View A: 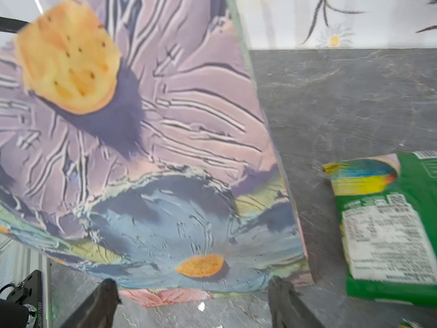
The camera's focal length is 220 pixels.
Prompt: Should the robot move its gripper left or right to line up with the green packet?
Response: Right

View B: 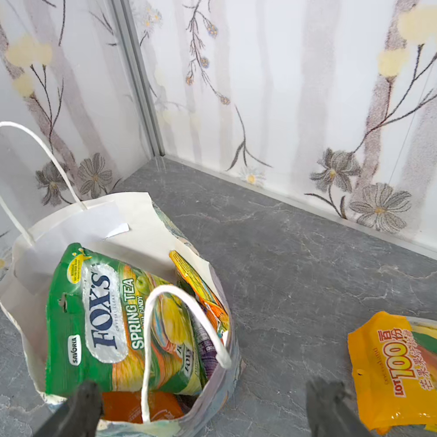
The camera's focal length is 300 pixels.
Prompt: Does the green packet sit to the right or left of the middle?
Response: Left

